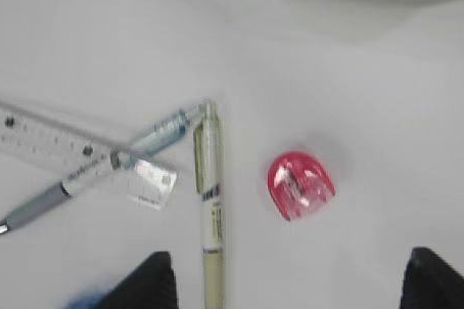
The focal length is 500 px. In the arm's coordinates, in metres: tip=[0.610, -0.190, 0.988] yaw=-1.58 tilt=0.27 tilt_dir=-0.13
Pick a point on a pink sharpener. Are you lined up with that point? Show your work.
Pink sharpener: at (300, 185)
Going straight down, the gripper lands at: (271, 150)
Error right in the image: about 0.017 m
Error up in the image: about -0.019 m
Image right, in the arm's axes = (cos(yaw), sin(yaw)) = (cos(-1.58), sin(-1.58)) = (-0.009, -1.000)
Image up, in the arm's axes = (-sin(yaw), cos(yaw)) = (1.000, -0.009)
Move = error right * image right + error up * image up = 0.017 * (-0.009, -1.000) + (-0.019) * (1.000, -0.009) = (-0.019, -0.017) m
Goal = tip + move = (0.610, -0.190) + (-0.019, -0.017) = (0.591, -0.207) m
Length of the move = sqrt((-0.019)^2 + (-0.017)^2) = 0.025 m
Lined up (within 0.02 m)? 0.025 >= 0.02, so no
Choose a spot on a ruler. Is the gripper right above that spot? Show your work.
Ruler: at (60, 147)
Going straight down, the gripper lands at: (271, 150)
Error right in the image: about -0.127 m
Error up in the image: about 0.004 m
Image right, in the arm's axes = (cos(yaw), sin(yaw)) = (cos(-1.58), sin(-1.58)) = (-0.009, -1.000)
Image up, in the arm's axes = (-sin(yaw), cos(yaw)) = (1.000, -0.009)
Move = error right * image right + error up * image up = -0.127 * (-0.009, -1.000) + 0.004 * (1.000, -0.009) = (0.005, 0.127) m
Goal = tip + move = (0.610, -0.190) + (0.005, 0.127) = (0.615, -0.063) m
Length of the move = sqrt(0.005^2 + 0.127^2) = 0.127 m
Lined up (within 0.02 m)? 0.127 >= 0.02, so no
